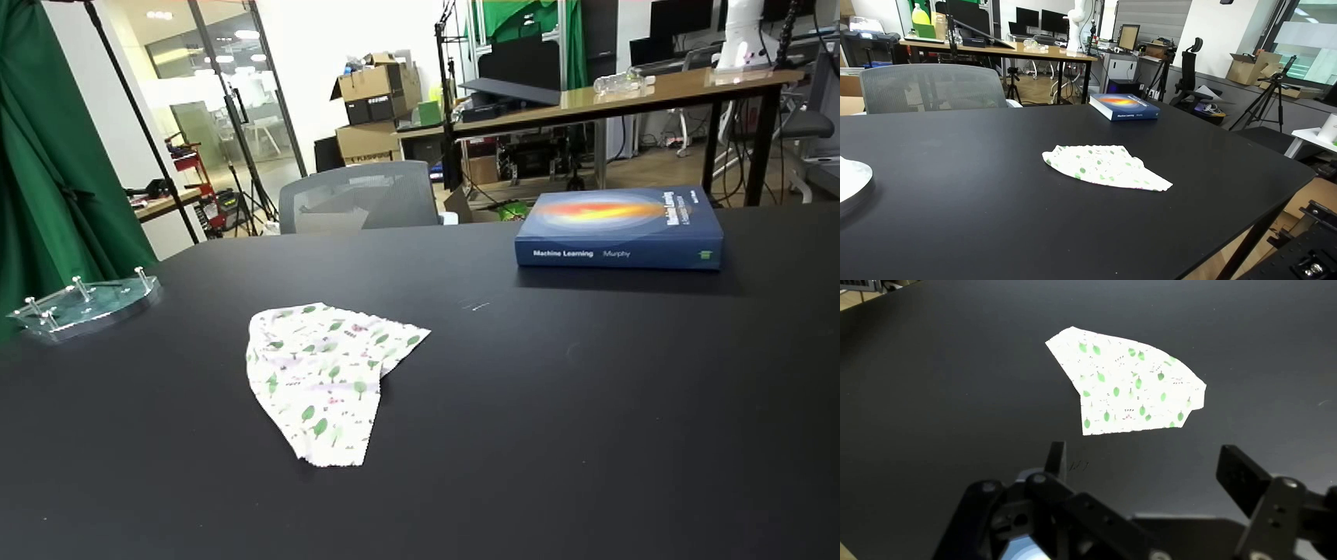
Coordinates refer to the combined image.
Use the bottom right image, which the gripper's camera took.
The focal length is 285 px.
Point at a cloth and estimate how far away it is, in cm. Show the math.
Position in the image: (1127, 381)
Edges: (1123, 338), (1131, 431)
Span in the image = √((1131 - 1123)² + (431 - 338)²) = 93 px
Physical span ≈ 17.8 cm
Distance from the camera = focal length × physical span / span in the image = 285 × 17.8 / 93 = 54.5 cm
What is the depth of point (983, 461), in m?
0.558
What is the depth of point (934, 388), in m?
0.492
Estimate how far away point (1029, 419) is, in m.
0.532
